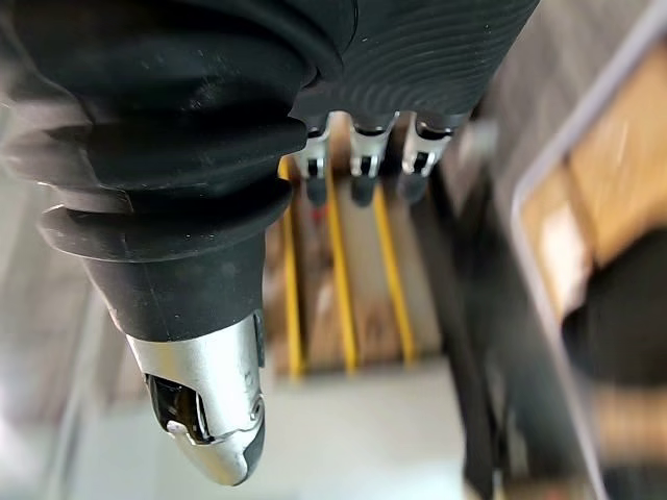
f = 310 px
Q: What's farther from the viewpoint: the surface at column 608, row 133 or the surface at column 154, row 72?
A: the surface at column 608, row 133
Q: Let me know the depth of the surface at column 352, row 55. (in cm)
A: roughly 7.5 cm
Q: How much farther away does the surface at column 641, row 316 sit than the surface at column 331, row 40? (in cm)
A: roughly 22.3 cm
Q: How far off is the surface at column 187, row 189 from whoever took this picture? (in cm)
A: roughly 6.1 cm
